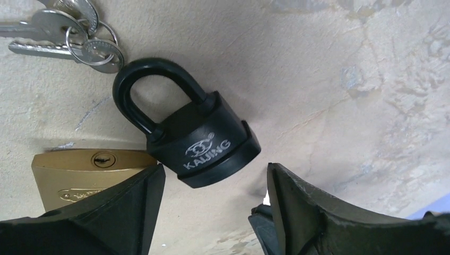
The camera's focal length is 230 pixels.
Which direction, right or left from the camera's perspective, does the black padlock at <202, 142> travel if someone pushes it directly away from the silver key at <53, 51>?
Right
In the camera image, which way does the gripper travel when it goes straight from the black padlock at <202, 142> over to the small brass padlock at <74, 172>: right or left?
Left
If you ran np.fliplr on the photo, which side would the small brass padlock at <74, 172> appear on, right or left?
Right
Would a gripper entering from the left border of the photo reach the silver key at <53, 51> sooner than one entering from the right border?
Yes
